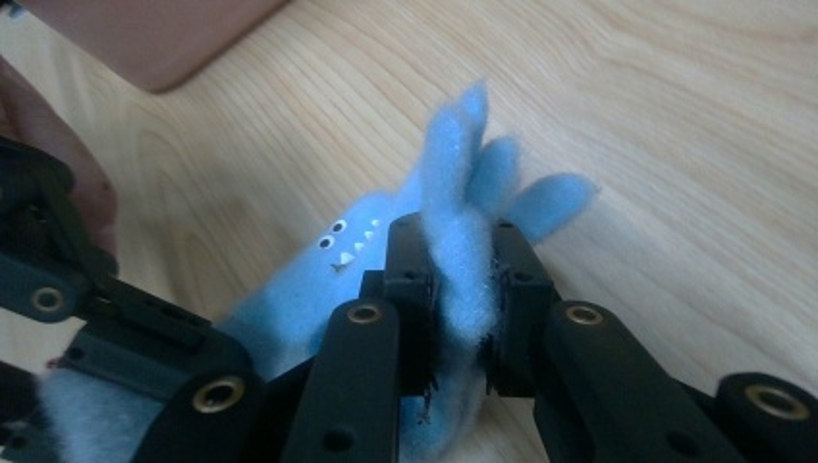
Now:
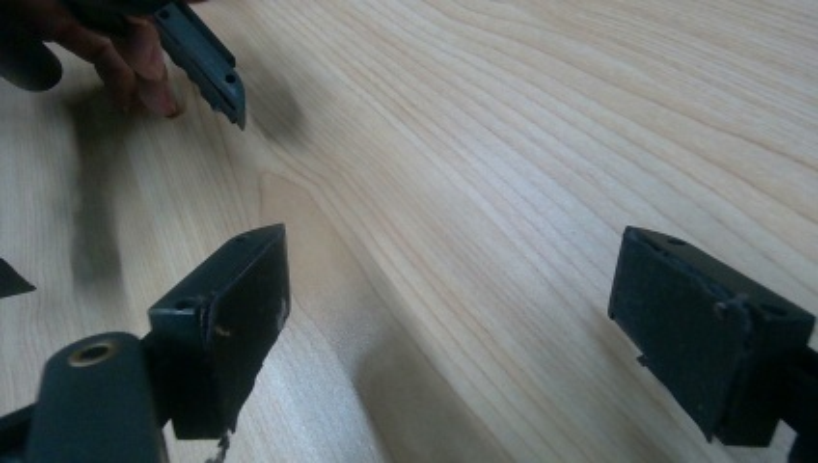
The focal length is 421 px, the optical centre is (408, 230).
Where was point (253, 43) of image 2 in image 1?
[220, 155]
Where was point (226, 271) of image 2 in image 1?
on the gripper
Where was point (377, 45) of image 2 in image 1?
[345, 167]
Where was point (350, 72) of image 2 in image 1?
[318, 204]
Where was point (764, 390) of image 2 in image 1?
on the gripper
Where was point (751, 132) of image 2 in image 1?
[747, 325]
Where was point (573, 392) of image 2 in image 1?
out of view
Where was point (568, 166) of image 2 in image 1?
hidden
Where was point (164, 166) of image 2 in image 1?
hidden
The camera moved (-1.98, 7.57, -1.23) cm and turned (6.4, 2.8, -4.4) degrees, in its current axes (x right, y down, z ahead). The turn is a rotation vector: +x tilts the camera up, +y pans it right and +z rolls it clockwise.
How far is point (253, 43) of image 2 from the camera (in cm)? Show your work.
Match in image 1: (220, 155)
Lens distortion: small
With the camera's turn undone = (220, 155) rotated by (-6.4, -2.8, 4.4) degrees = (203, 187)
Parallax in y = 187 - 43 = 144 px
Pixels from centre = 187 - 230 = -43 px
Depth = (focal length * move down - pixels from centre * move ahead) / parallax = (421 * 7.57 - (-43) * (-1.23)) / 144 = (3186.97 - 52.89) / 144 = 3134.08 / 144 = 21.8 cm
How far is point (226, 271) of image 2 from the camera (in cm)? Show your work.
Match in image 1: it moves with the camera, so can't triangulate
Depth ≈ 7.2 cm
